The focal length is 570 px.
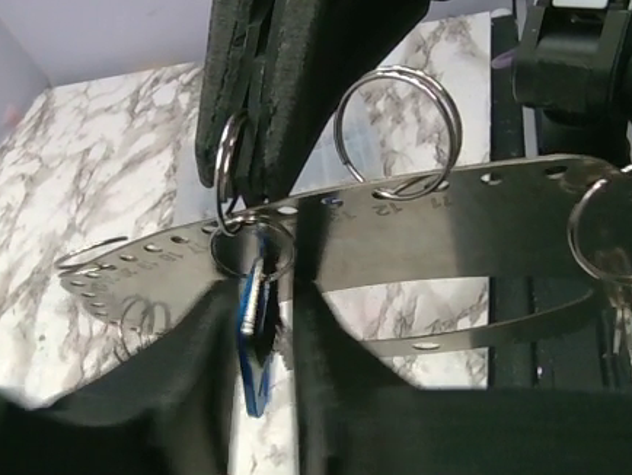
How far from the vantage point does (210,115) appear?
107 mm

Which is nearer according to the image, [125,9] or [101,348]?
[101,348]

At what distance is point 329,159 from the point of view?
0.542 meters

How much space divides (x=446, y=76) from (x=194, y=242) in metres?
0.555

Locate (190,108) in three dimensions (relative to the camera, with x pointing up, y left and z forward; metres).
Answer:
(0.170, 0.167, 0.744)

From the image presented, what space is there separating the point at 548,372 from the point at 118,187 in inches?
20.01

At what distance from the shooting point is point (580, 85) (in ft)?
1.267

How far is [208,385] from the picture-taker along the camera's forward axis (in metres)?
0.088

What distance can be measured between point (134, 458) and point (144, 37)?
0.890 meters

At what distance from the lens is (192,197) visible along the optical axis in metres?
0.621

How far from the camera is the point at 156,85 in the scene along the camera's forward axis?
81.1 centimetres

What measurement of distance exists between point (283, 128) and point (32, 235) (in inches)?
25.73

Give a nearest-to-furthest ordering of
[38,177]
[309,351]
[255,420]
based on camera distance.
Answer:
[309,351] < [255,420] < [38,177]

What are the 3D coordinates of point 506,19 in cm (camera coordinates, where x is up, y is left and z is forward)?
(25.5, -22.2, 66.7)

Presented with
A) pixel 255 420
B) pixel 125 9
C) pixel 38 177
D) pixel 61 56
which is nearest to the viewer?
pixel 255 420

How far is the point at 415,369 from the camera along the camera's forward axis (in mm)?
420

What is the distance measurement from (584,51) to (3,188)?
28.23 inches

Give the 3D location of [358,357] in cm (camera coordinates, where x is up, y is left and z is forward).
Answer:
(-1.9, -0.7, 9.3)

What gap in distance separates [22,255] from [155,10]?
1.300 feet

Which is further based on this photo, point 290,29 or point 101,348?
point 101,348

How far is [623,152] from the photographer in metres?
0.462

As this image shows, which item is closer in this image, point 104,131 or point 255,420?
point 255,420

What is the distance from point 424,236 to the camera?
0.404 ft
